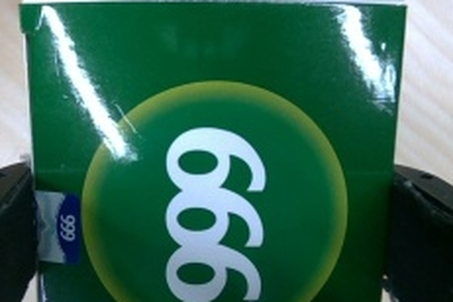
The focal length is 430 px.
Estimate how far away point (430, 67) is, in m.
0.227
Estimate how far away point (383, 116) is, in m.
0.082
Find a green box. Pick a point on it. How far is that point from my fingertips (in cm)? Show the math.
Where the fingertips would meet: at (199, 179), depth ≈ 11.2 cm
Green box: at (212, 114), depth ≈ 8.4 cm
Forward = object depth - fingertip depth = 8.4 - 11.2 = -2.8 cm
Right of the fingertips ≈ 0.0 cm
Down from the fingertips ≈ -1.4 cm
Straight-line distance = √(forward² + right² + down²) = √((-2.8)² + 0.0² + (-1.4)²) = 3.1 cm
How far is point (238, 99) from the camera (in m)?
0.083
